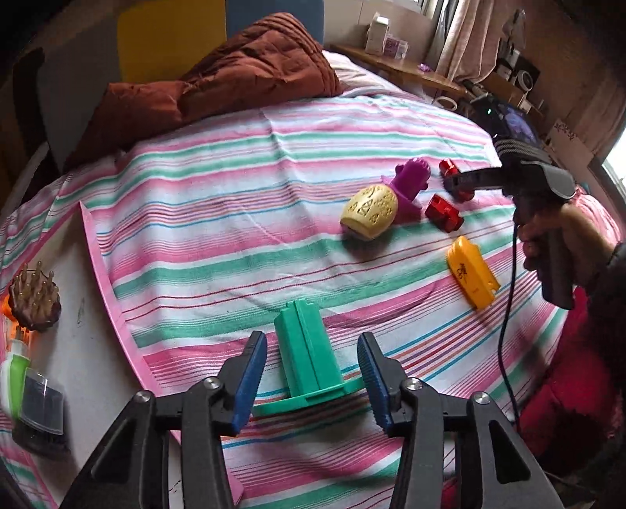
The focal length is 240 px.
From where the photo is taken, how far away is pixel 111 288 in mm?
147

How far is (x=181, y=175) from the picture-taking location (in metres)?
0.22

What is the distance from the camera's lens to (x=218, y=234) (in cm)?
19.3

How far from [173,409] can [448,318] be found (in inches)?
8.00

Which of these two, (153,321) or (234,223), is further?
(234,223)

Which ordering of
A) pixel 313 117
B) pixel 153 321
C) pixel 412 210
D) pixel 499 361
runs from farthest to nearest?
pixel 313 117, pixel 412 210, pixel 499 361, pixel 153 321

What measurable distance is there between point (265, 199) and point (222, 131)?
0.16 meters

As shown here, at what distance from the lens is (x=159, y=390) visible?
119mm

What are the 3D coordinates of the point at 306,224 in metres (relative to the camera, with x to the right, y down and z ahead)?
(-0.004, -0.043, 0.206)

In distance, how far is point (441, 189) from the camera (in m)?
0.27

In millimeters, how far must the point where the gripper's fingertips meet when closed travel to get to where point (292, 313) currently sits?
20

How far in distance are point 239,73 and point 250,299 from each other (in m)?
0.35

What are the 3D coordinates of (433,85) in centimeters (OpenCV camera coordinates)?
(51.6, -79.6, 67.9)

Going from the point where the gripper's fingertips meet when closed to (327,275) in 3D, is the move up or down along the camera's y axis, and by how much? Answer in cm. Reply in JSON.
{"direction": "up", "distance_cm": 3.4}

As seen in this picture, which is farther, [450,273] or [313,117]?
[313,117]

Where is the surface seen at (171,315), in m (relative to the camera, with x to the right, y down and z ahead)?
(-0.096, 0.029, 0.145)

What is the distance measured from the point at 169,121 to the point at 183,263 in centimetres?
24.4

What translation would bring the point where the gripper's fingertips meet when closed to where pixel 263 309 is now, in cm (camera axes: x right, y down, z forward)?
(-3.3, -1.0, 3.5)

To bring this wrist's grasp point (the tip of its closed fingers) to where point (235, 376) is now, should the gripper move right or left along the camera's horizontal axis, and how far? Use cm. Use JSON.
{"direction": "left", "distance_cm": 2.8}

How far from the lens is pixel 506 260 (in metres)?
0.23

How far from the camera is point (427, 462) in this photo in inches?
1.63

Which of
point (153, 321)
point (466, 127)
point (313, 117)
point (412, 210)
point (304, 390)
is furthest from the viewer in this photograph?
point (466, 127)

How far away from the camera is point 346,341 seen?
6.38 inches

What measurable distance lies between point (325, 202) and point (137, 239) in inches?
7.15

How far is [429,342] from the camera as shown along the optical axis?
0.552 feet

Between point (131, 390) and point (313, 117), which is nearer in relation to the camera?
point (131, 390)

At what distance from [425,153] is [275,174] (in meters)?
0.25
